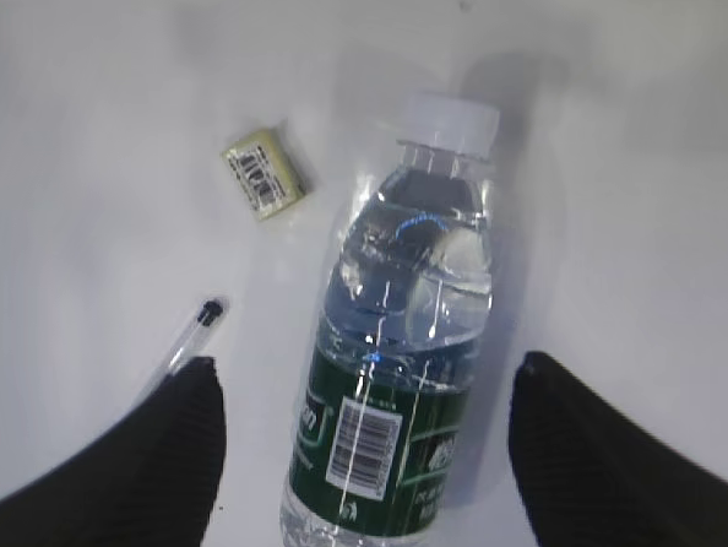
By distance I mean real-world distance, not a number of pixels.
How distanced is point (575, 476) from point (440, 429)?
12.5 cm

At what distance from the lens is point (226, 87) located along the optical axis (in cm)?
25.3

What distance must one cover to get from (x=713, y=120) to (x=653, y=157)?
2.3 cm

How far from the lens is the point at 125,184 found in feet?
0.895

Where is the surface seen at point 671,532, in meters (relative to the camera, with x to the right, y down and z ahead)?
(0.032, 0.027, 0.065)

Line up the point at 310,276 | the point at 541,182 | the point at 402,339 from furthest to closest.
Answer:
the point at 310,276
the point at 541,182
the point at 402,339

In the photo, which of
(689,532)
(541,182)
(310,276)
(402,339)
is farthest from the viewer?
(310,276)

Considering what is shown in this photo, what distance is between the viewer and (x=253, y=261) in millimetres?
267

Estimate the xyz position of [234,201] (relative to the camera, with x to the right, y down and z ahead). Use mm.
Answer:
(-57, -31, 263)

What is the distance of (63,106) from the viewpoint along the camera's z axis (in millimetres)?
272

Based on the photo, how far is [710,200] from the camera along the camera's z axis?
22.0 cm

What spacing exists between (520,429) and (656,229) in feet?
0.481

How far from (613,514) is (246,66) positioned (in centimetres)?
22.2

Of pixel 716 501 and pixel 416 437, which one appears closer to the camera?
pixel 716 501

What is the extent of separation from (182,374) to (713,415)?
0.213m

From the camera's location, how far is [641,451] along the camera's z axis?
3.25 inches

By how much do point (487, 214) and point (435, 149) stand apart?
0.054m

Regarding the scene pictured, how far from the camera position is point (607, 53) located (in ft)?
0.713

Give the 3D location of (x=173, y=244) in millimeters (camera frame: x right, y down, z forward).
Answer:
(-86, -13, 274)

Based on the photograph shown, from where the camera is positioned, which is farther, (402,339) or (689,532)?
(402,339)

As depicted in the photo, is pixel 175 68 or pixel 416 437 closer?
pixel 416 437

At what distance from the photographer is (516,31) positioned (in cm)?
22.2

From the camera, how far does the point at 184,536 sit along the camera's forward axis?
0.099 meters
